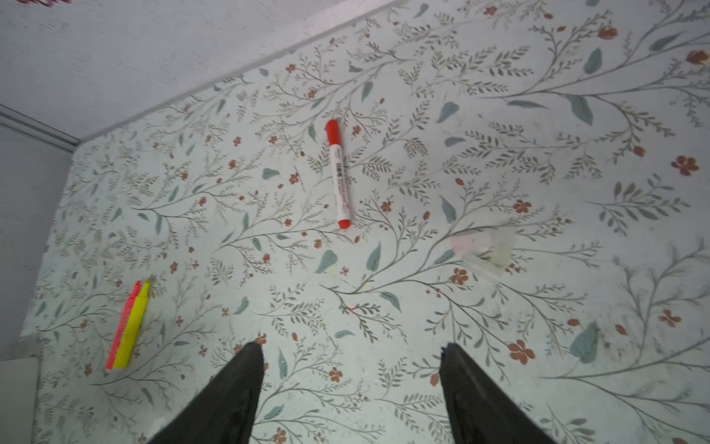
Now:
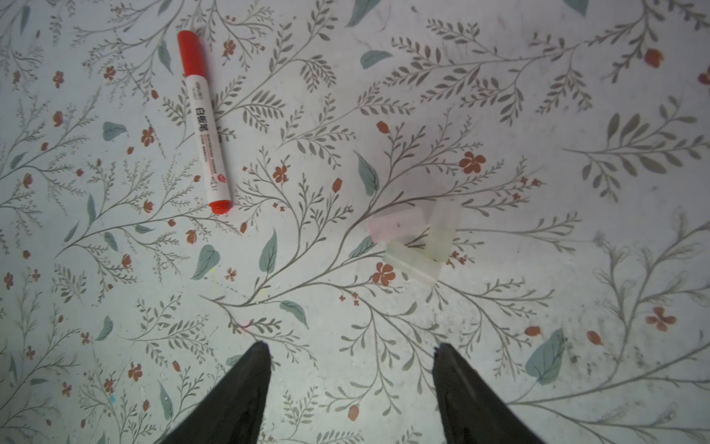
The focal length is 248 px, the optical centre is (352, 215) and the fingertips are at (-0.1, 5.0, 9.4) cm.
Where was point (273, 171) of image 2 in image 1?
[381, 204]
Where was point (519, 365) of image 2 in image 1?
[565, 348]
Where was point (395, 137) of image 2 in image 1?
[467, 188]
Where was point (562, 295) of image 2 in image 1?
[593, 297]
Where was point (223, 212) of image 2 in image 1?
[345, 228]
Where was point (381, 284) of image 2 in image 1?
[457, 283]
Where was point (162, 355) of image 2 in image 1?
[284, 328]
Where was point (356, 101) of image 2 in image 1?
[441, 165]
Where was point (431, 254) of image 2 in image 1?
[495, 263]
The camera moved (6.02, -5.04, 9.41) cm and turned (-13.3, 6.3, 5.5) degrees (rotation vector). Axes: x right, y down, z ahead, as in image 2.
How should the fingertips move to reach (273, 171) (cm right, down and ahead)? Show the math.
Same point in image 1: (381, 204)
Lens distortion: small
Without the rotation = (381, 204) rotated by (13.3, -6.3, -5.5) degrees = (350, 143)
Shift in x = 350 − 273 = 77 px
Pixels from centre = 350 − 352 = -2 px
Depth = (focal length × move right − pixels from centre × move ahead) / shift = (248 × 6.02 − (-2) × 9.41) / 77 = (1492.96 − (-18.82)) / 77 = 1511.78 / 77 = 19.6 cm
Right of the camera ≈ -6.2 cm
Down from the camera ≈ -3.3 cm
Offset = (right, down, depth) − fingertips = (-6.2, -3.3, 19.6) − (-0.1, 5.0, 9.4) = (-6.1, -8.3, 10.2) cm
Between the fingers? no
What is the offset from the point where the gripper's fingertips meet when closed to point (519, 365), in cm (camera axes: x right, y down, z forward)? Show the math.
Same point in image 1: (565, 348)
Lens distortion: small
Without the rotation = (565, 348) rotated by (13.3, -6.3, -5.5) degrees = (515, 258)
Shift in y = 258 − 365 = -107 px
Pixels from centre = 258 − 215 = 43 px
Depth = (focal length × move down − pixels from centre × move ahead) / shift = (248 × (-5.04) − 43 × 9.41) / (-107) = (-1249.92 − 404.63) / (-107) = -1654.55 / (-107) = 15.5 cm
Right of the camera ≈ 10.4 cm
Down from the camera ≈ 8.8 cm
Offset = (right, down, depth) − fingertips = (10.4, 8.8, 15.5) − (-0.1, 5.0, 9.4) = (10.5, 3.8, 6.1) cm
Between the fingers? no
